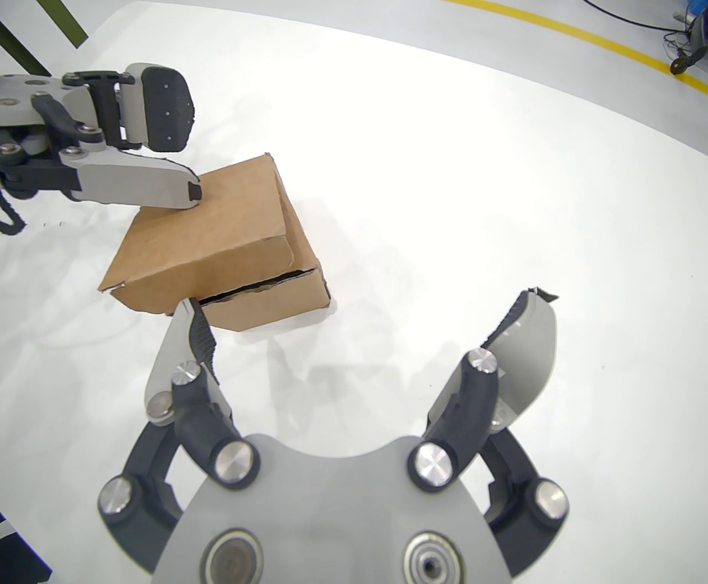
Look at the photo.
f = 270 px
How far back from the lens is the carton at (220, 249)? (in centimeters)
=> ~11.3 cm
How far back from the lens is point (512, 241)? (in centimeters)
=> ~21.1 cm
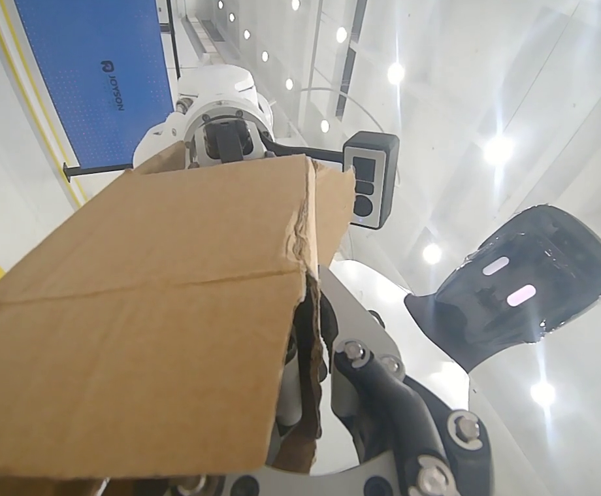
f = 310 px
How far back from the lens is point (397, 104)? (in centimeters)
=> ~478.6 cm
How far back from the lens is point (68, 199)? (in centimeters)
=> ~290.1 cm
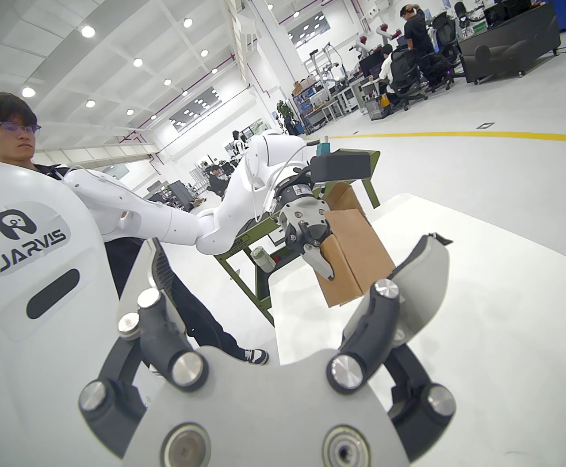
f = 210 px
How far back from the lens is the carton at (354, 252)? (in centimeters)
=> ~27.4 cm
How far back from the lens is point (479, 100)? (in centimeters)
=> ~240.8 cm
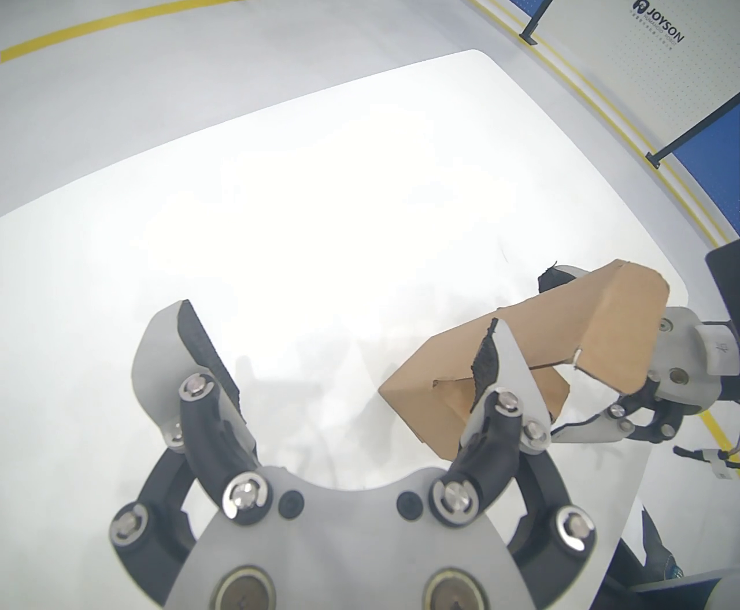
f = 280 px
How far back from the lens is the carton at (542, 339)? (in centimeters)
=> ~13.1 cm
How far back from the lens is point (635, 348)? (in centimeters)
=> ~11.1 cm
